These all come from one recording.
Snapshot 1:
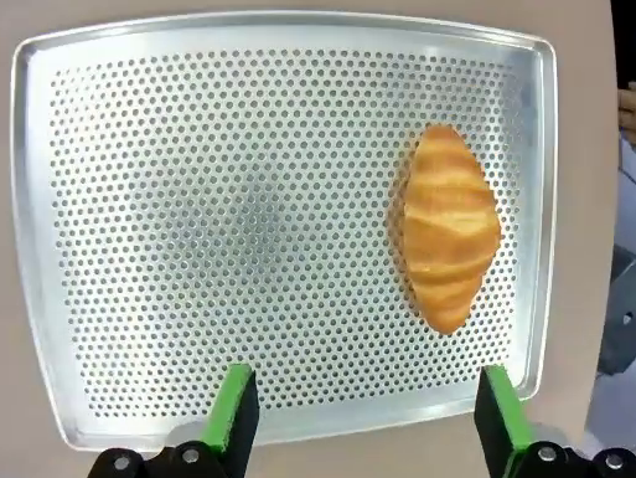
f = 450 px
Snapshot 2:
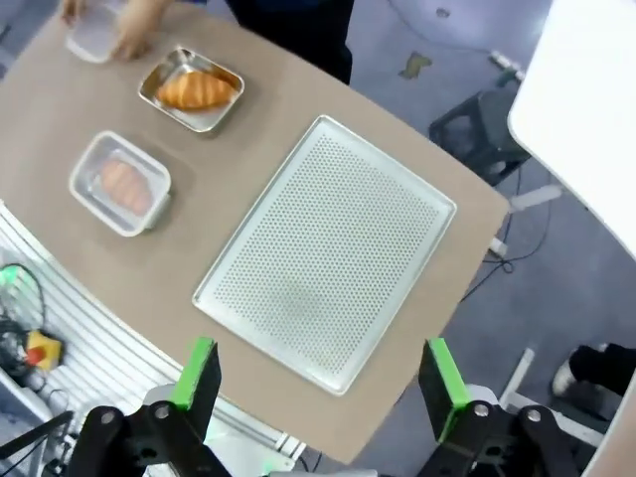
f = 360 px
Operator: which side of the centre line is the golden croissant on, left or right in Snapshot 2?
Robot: Left.
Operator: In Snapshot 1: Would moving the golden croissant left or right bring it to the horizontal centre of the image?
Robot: Left.
